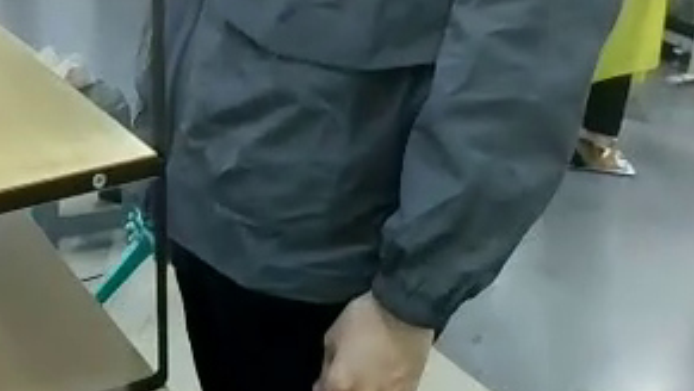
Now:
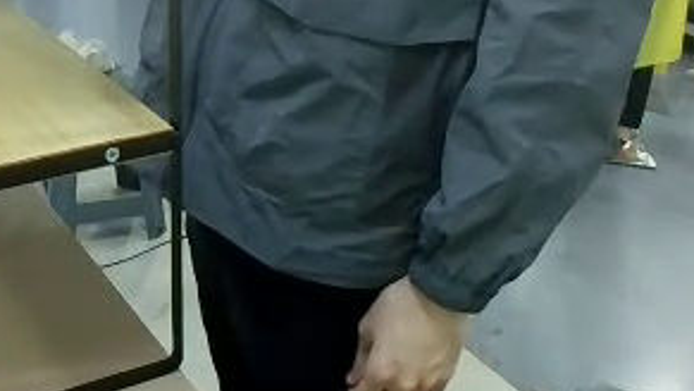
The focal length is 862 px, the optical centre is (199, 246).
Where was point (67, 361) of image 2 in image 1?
[56, 379]
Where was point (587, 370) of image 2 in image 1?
[567, 378]
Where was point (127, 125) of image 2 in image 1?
[112, 151]
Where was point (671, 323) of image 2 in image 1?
[651, 329]
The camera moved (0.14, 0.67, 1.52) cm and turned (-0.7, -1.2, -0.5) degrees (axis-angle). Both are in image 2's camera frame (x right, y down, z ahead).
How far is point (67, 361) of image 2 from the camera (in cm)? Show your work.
Same point in image 1: (56, 379)
Lens distortion: small
Without the rotation = (56, 379) rotated by (0.7, 1.2, 0.5) degrees = (74, 367)
Disparity in x = 74 - 67 = 7 px, too small to triangulate
Estimated depth ≈ 54.1 cm
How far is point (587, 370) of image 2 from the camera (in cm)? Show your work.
Same point in image 1: (567, 378)
Lens distortion: too large to triangulate
Estimated depth ≈ 178.8 cm
